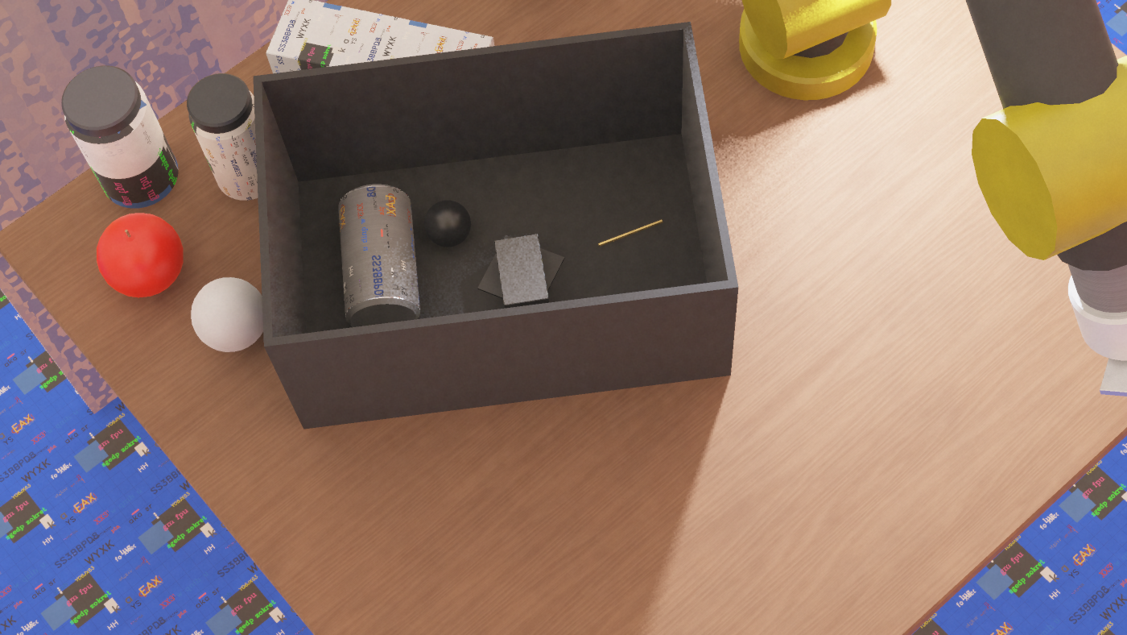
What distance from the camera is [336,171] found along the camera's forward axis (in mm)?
1624

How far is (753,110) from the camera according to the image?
1.65m

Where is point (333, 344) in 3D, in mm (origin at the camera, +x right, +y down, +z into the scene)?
(-184, 22, 1382)

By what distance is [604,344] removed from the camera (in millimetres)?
1439

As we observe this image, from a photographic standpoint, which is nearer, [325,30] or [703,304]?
[703,304]

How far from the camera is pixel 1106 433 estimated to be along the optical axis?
4.867 feet

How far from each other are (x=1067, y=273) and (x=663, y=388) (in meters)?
0.38

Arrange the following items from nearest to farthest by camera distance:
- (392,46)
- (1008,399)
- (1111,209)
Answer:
(1111,209) < (1008,399) < (392,46)

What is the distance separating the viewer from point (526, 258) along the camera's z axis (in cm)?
154.7

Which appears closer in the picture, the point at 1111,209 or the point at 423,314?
the point at 1111,209

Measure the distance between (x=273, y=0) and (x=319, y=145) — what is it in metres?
0.61

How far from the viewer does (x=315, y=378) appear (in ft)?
4.70

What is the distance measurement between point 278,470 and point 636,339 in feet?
1.10

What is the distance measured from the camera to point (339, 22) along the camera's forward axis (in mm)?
1629

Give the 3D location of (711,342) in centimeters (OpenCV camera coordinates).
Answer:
(12.5, 2.1, 145.9)

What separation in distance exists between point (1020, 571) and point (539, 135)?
3.605 ft

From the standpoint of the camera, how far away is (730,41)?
5.521 ft
